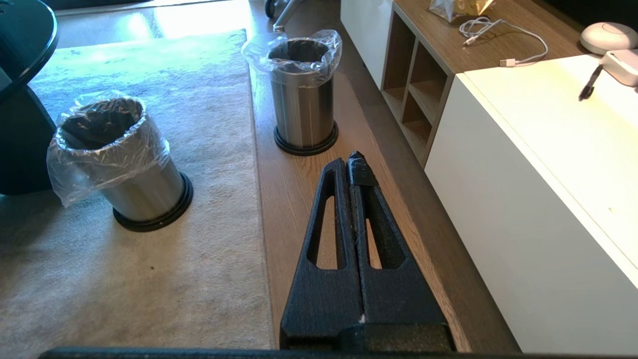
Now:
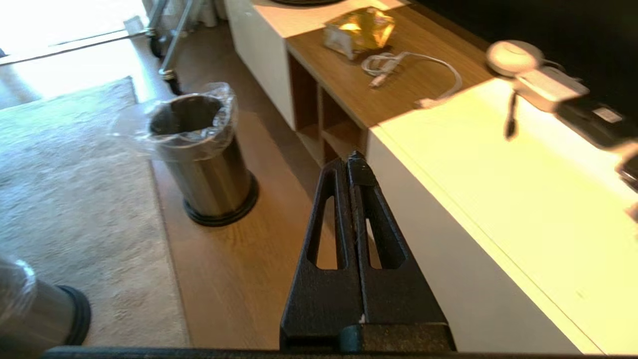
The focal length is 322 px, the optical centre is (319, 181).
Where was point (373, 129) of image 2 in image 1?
[458, 75]
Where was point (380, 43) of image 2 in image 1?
[479, 11]
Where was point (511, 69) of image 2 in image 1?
[603, 46]
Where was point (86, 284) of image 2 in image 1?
[192, 174]
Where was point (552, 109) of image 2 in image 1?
[633, 84]
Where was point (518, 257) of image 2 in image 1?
[563, 178]
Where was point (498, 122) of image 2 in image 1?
[576, 88]
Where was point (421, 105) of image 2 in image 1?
[506, 64]
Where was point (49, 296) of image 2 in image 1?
[172, 169]
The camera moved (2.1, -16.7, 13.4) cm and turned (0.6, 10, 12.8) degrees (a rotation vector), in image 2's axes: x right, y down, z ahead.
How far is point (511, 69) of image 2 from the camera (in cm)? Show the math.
Match in image 1: (603, 46)
Lens distortion: small
Without the rotation = (603, 46) rotated by (-0.6, -10, -12.8) degrees = (485, 18)
Disparity in y = 18 - 69 = -51 px
Pixels from centre = 18 - 181 = -163 px
Depth = (focal length * move down - pixels from centre * move ahead) / disparity = (322 * (-16.7) - (-163) * 13.4) / (-51) = (-5377.4 - (-2184.2)) / (-51) = -3193.2 / (-51) = 62.6 cm
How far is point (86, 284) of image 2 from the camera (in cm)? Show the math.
Match in image 1: (192, 174)
Lens distortion: small
Without the rotation = (192, 174) rotated by (-0.6, -10, -12.8) degrees = (124, 214)
Disparity in y = 214 - 284 = -70 px
Pixels from centre = 214 - 181 = 33 px
Depth = (focal length * move down - pixels from centre * move ahead) / disparity = (322 * (-16.7) - 33 * 13.4) / (-70) = (-5377.4 - 442.2) / (-70) = -5819.6 / (-70) = 83.1 cm
